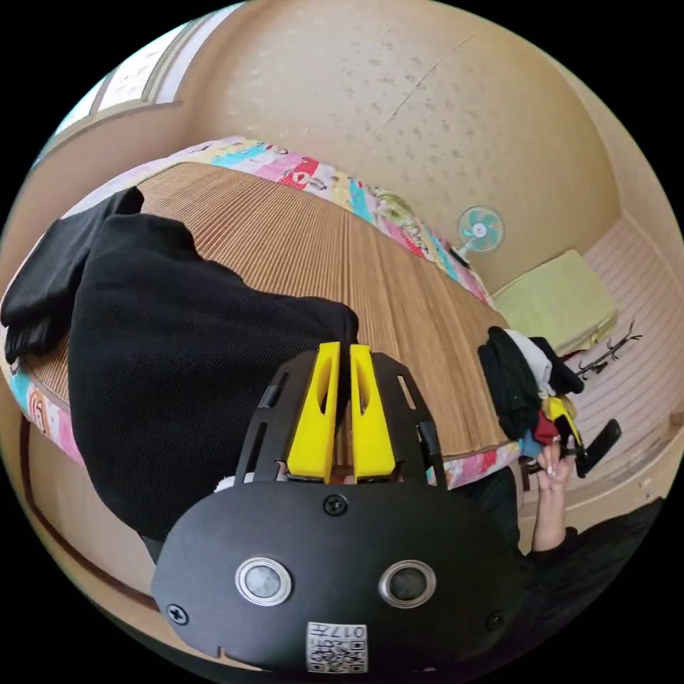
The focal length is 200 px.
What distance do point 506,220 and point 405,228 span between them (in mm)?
1088

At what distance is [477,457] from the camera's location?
41.0 cm

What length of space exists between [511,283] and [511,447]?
1.865m

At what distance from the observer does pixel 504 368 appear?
63.0 cm

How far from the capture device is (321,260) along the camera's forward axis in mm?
471

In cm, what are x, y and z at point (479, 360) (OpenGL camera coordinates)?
(54.6, -4.9, -70.8)

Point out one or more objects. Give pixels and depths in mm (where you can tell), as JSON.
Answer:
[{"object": "woven bamboo mat", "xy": [343, 264], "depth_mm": 512}, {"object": "black long sleeve", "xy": [178, 355]}]

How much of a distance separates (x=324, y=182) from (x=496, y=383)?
1.199 m

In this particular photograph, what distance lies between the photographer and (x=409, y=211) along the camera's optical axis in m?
1.129

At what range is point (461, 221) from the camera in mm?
1225

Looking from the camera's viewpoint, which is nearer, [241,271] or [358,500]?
[358,500]

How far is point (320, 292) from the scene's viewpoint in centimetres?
41.5

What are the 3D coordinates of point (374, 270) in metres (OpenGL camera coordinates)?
(0.094, 0.240, -0.591)

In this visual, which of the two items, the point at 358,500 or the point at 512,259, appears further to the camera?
the point at 512,259

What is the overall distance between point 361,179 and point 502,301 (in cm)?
176.2

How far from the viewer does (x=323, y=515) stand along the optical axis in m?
0.044

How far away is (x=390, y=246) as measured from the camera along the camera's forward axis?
75.6 centimetres

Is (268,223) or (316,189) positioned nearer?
(268,223)
